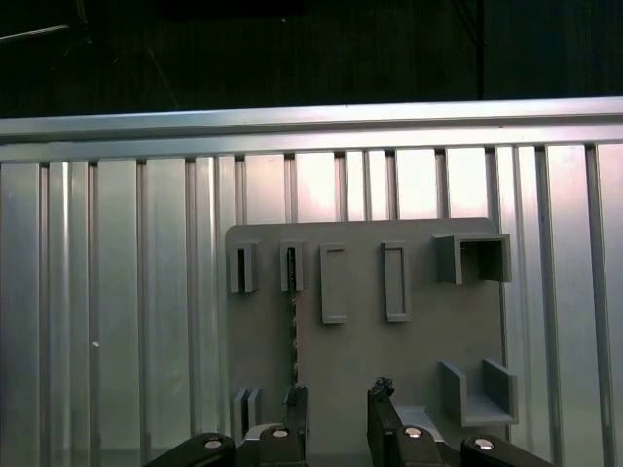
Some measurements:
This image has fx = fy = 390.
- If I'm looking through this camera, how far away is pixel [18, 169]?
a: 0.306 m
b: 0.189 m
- a
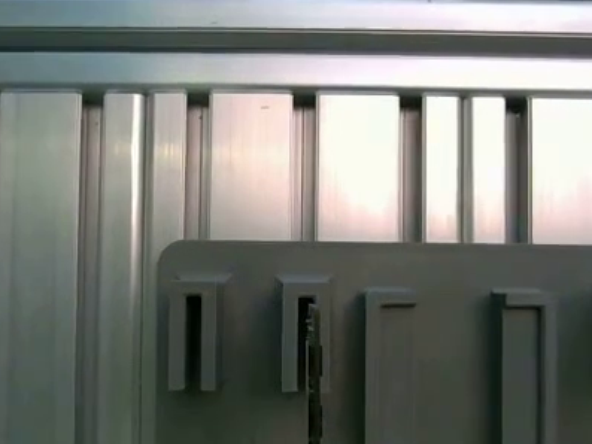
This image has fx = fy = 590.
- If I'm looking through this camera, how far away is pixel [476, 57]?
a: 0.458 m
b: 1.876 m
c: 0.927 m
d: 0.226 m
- d
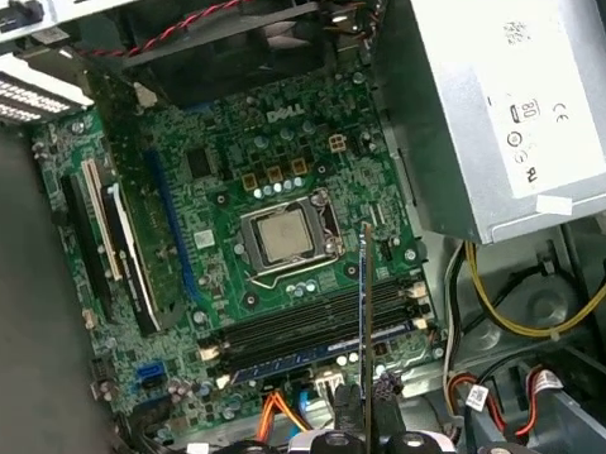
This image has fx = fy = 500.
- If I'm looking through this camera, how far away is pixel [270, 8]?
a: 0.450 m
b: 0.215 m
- b
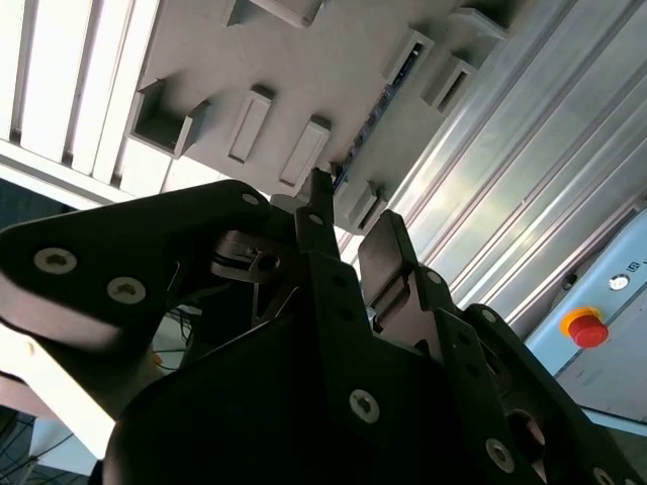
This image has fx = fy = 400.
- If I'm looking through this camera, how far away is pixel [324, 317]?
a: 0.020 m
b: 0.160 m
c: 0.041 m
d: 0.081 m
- d
